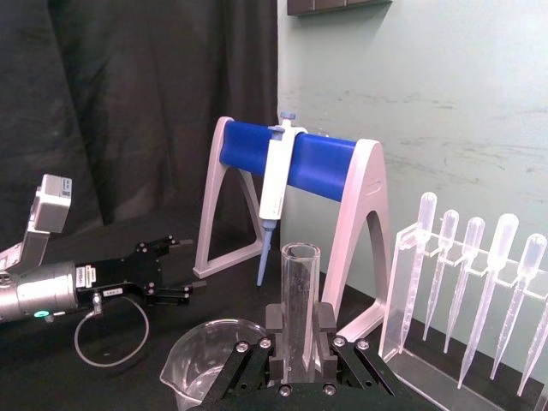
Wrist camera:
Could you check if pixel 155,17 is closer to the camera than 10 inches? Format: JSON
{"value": false}
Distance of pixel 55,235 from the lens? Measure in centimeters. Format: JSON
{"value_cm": 74.6}
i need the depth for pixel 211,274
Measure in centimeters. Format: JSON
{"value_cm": 62.2}
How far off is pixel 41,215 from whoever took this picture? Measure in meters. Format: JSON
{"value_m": 0.305}
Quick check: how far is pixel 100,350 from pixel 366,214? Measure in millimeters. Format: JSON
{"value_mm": 395}
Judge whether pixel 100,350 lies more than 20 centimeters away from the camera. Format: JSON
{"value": true}
